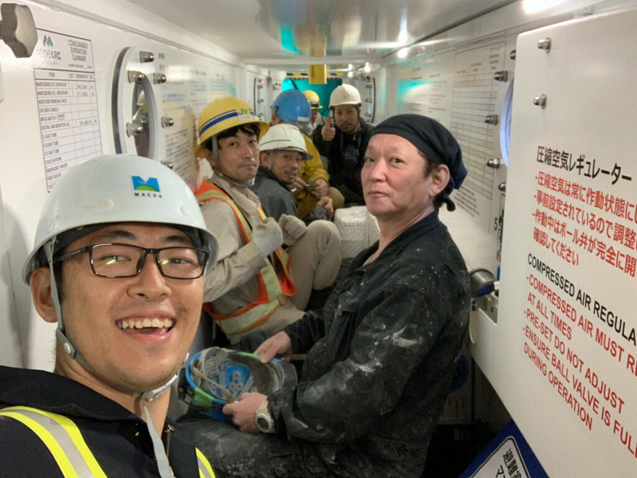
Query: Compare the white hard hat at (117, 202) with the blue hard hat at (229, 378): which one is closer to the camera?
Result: The white hard hat
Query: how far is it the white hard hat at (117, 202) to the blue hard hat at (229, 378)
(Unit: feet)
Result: 2.2 ft
